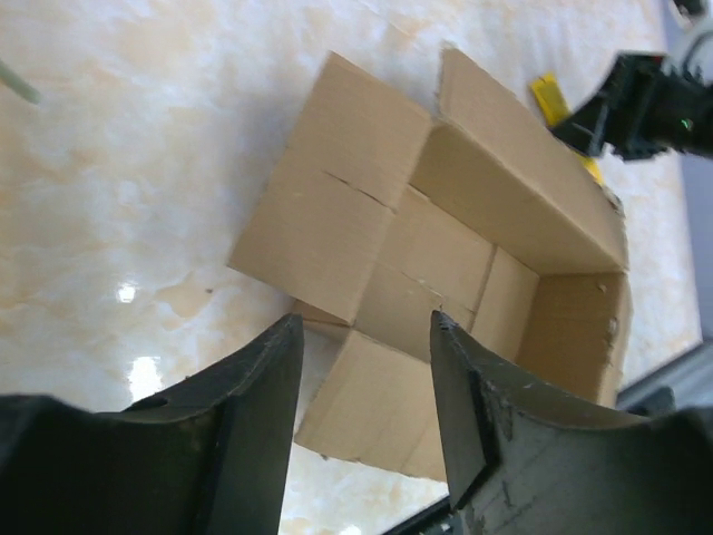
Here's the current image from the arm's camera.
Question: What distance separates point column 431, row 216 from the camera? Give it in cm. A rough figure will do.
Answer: The camera is 43 centimeters from point column 431, row 216.

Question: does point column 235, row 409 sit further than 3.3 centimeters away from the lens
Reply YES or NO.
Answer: YES

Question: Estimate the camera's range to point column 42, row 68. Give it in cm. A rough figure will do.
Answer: Around 27 centimeters.

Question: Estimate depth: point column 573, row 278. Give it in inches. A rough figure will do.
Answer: It's roughly 18 inches from the lens.

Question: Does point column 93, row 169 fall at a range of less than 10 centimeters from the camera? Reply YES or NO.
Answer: NO

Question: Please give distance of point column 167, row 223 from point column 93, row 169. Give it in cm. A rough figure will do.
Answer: Around 6 centimeters.

